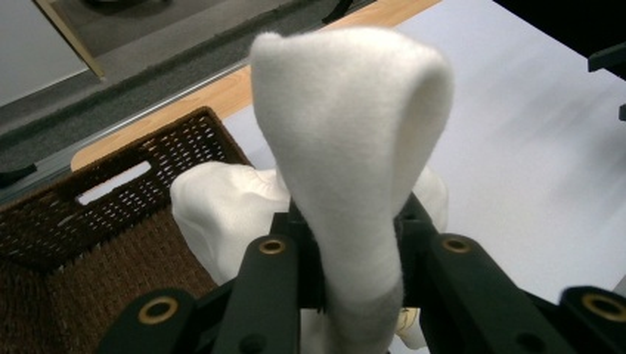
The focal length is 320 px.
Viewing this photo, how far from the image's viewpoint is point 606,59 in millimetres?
404

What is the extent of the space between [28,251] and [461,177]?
52.5 centimetres

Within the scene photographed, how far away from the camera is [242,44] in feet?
4.687

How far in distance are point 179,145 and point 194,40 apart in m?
1.280

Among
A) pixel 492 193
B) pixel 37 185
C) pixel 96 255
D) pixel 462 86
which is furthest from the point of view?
pixel 37 185

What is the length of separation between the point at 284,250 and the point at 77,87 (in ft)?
5.232

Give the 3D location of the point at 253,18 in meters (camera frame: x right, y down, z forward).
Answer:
(-0.278, -0.752, 1.514)

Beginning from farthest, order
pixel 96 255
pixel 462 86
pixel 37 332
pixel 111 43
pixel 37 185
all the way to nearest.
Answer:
1. pixel 111 43
2. pixel 37 185
3. pixel 462 86
4. pixel 96 255
5. pixel 37 332

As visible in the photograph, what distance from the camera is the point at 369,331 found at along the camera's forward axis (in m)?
0.079

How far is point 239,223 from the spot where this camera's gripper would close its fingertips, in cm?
4.0

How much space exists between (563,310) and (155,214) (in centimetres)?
42.4

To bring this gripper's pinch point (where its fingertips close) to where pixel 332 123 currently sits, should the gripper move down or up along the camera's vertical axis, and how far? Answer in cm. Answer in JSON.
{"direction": "up", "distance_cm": 1.7}

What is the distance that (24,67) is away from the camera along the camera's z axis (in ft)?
3.754

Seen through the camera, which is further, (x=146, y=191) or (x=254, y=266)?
(x=146, y=191)

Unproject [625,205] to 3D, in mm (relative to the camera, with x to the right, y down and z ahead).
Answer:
(415, 39, 421)

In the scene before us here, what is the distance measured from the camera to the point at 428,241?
0.079 meters

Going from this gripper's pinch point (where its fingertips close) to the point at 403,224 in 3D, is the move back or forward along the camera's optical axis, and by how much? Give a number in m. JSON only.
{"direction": "back", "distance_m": 0.029}

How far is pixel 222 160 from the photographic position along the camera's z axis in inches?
16.61

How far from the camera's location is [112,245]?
0.387 metres

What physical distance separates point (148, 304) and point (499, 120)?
547 mm

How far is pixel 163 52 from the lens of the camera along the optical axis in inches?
55.11

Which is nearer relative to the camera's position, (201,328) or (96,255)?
(201,328)

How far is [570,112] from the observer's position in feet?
1.628

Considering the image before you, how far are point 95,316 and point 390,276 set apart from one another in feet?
1.312

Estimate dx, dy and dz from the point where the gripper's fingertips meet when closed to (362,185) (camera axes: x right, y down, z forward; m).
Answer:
(-0.001, -0.005, -0.050)

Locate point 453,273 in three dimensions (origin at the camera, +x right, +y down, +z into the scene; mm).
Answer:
(29, 20, 66)

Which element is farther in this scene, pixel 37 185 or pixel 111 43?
pixel 111 43
